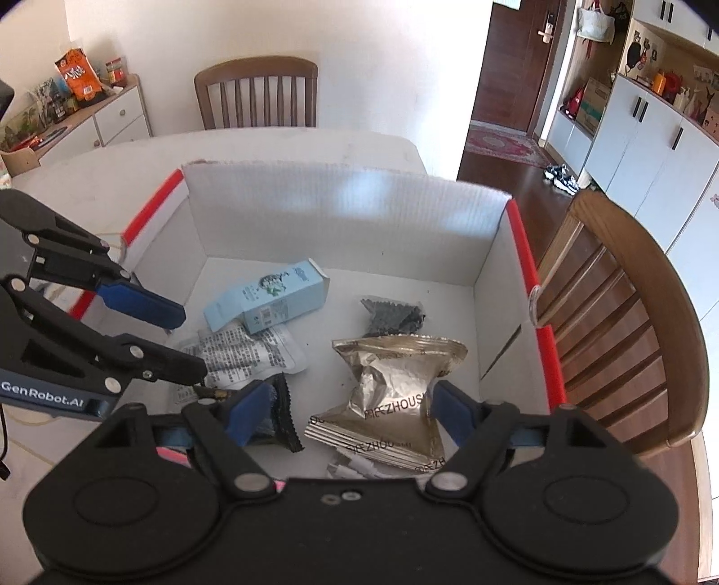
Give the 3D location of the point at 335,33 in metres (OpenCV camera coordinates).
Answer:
(-0.058, -0.896, 0.816)

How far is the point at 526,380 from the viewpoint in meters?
0.164

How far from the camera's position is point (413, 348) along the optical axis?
21.7cm

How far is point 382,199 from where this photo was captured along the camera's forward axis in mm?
247

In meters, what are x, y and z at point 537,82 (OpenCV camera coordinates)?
(1.542, -1.892, 2.003)

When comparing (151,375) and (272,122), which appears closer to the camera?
(151,375)

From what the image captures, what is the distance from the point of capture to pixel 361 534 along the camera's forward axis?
0.044 m

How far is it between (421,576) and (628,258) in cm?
54.8

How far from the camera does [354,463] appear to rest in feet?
0.658

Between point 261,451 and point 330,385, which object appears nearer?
point 261,451

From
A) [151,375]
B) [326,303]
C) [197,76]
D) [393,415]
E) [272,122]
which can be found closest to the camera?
[151,375]

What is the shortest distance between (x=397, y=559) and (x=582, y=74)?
295.6cm

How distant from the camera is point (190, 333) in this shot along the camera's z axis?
0.262 m

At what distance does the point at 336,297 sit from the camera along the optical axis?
290 mm

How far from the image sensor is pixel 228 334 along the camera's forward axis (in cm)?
24.3

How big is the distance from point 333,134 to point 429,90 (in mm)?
728

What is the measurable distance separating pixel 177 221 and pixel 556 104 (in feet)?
9.622

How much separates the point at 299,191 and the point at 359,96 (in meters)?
1.001

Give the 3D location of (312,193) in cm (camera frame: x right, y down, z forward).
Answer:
(-3.2, -9.0, 25.1)

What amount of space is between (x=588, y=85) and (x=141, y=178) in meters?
2.654

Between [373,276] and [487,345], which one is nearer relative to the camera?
[487,345]

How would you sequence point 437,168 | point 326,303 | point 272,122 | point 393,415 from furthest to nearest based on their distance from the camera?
point 437,168 → point 272,122 → point 326,303 → point 393,415

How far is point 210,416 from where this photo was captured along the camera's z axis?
3.19 inches
